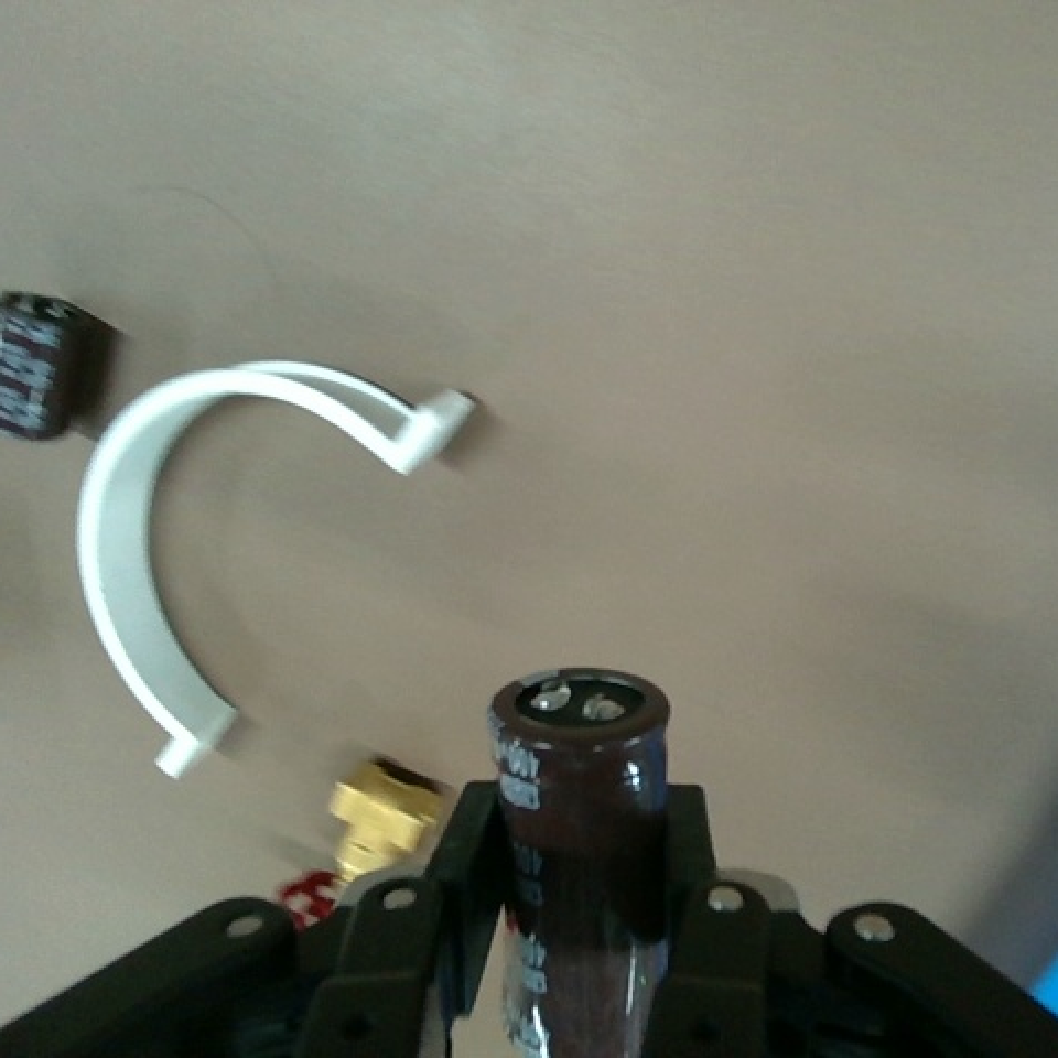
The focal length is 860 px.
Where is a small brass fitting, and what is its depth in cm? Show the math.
Location: (384, 814)
Endpoints: (344, 826), (439, 790)
Span in pixels = sqrt((439 - 344)^2 + (826 - 790)^2) = 102 px
Physical span: about 3.7 cm
Depth = focal length * physical span / span in pixels = 860 * 3.7 / 102 = 31.2 cm
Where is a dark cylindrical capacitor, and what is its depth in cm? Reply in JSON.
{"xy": [574, 818], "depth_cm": 13.2}
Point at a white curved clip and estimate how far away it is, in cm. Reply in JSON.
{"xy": [117, 532], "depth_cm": 32.2}
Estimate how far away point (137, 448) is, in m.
0.31
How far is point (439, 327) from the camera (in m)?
0.28
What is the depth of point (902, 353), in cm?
25.4
